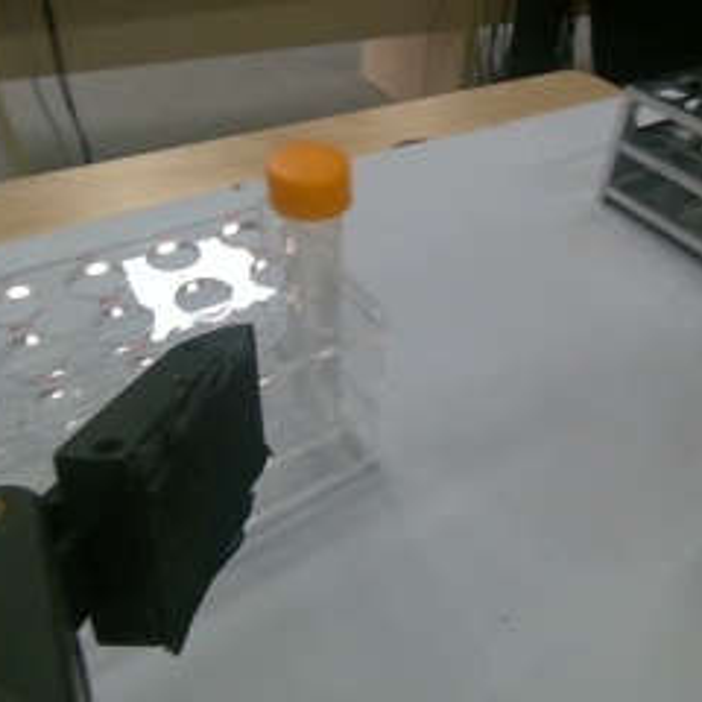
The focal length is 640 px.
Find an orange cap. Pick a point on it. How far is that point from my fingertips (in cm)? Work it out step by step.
Where the fingertips would meet: pixel (494, 362), depth ≈ 11.2 cm
Orange cap: pixel (308, 165), depth ≈ 15.4 cm
Ahead = object depth - fingertip depth = 15.4 - 11.2 = 4.2 cm
Right of the fingertips ≈ -4.1 cm
Down from the fingertips ≈ -4.7 cm
Straight-line distance = √(ahead² + right² + down²) = √(4.2² + (-4.1)² + (-4.7)²) = 7.5 cm
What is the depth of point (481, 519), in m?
0.227
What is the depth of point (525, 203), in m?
0.391
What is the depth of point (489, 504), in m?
0.232
